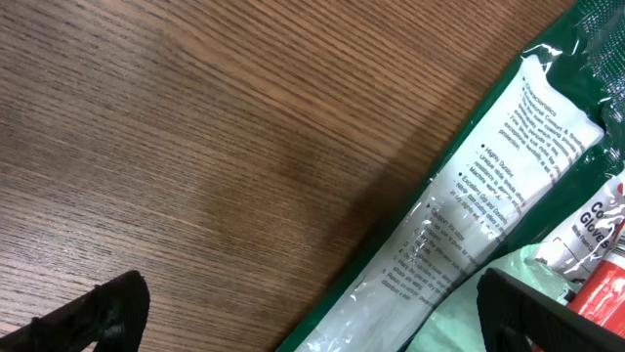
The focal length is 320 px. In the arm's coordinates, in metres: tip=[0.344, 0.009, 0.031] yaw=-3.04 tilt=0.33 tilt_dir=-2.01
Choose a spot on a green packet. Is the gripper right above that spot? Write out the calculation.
Green packet: at (530, 157)
Where the gripper would land: (295, 237)
Gap right in the picture ~ 0.101 m
Gap up in the picture ~ 0.035 m
Picture right, in the arm's axes = (cos(yaw), sin(yaw)) = (cos(-3.04), sin(-3.04)) = (-0.995, -0.101)
Picture up, in the arm's axes = (-sin(yaw), cos(yaw)) = (0.101, -0.995)
Move = gap right * picture right + gap up * picture up = 0.101 * (-0.995, -0.101) + 0.035 * (0.101, -0.995) = (-0.097, -0.045) m
New position = tip + move = (0.344, 0.009) + (-0.097, -0.045) = (0.247, -0.036) m
Length of the move = sqrt((-0.097)**2 + (-0.045)**2) = 0.107 m
Lined up (within 0.02 m)? 0.107 >= 0.02, so no
